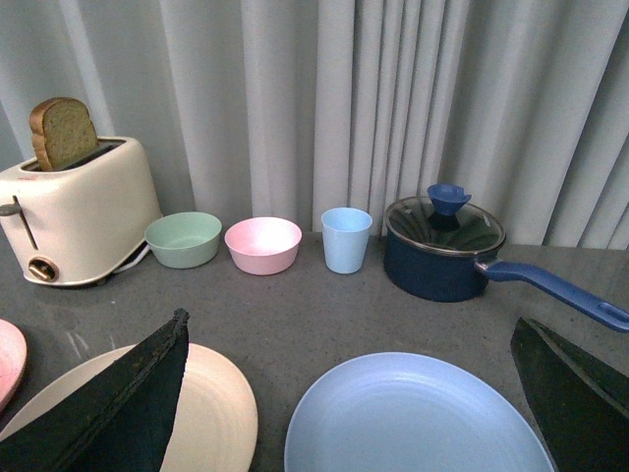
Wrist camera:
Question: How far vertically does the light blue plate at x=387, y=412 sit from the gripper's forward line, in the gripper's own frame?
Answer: Down: 270 mm.

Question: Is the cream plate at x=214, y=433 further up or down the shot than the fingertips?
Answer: Down.

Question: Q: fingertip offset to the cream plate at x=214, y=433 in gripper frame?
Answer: Left: 100 mm; down: 261 mm; forward: 144 mm.

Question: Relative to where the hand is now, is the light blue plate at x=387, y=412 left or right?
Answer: Right.

